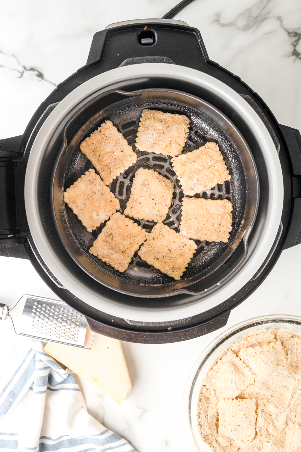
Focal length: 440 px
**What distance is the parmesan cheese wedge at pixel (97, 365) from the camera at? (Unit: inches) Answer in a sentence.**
Seen from the camera, the parmesan cheese wedge at pixel (97, 365) lies at a depth of 21.1 in.

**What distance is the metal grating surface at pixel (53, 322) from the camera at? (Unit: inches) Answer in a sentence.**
Seen from the camera, the metal grating surface at pixel (53, 322) lies at a depth of 21.0 in.

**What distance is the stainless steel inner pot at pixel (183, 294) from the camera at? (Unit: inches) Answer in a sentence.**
Seen from the camera, the stainless steel inner pot at pixel (183, 294) lies at a depth of 17.9 in.

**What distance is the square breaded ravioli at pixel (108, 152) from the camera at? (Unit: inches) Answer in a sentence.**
Seen from the camera, the square breaded ravioli at pixel (108, 152) lies at a depth of 19.0 in.

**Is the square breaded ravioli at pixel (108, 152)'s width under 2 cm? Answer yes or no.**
no

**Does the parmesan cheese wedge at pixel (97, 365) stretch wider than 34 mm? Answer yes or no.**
yes

